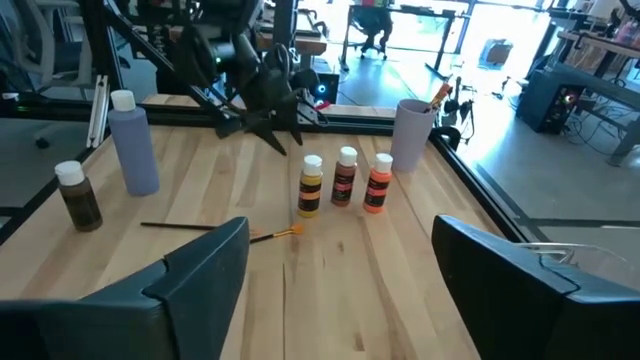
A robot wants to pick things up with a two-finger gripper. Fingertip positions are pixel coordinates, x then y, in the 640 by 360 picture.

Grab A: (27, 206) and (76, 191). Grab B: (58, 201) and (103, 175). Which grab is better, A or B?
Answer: B

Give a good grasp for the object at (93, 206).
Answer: [[50, 192], [98, 180]]

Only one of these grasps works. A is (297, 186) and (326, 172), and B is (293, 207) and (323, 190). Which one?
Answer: A

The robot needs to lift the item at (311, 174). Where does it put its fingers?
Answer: [[295, 168], [327, 188]]

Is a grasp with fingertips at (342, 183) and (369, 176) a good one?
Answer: No

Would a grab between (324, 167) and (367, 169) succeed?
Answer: Yes

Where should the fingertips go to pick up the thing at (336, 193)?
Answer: [[329, 165], [361, 171]]

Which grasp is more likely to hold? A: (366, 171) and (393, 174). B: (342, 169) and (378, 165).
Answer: A

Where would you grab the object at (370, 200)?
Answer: [[364, 171], [396, 178]]

